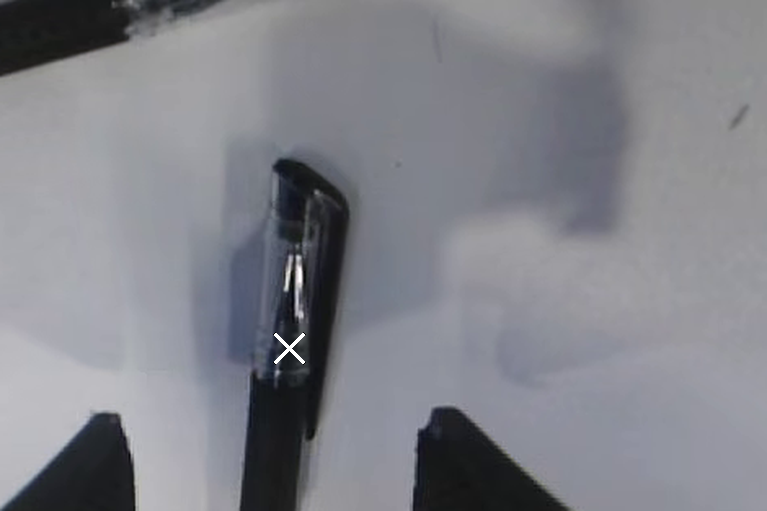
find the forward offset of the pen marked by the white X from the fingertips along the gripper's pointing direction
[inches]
0.8 inches
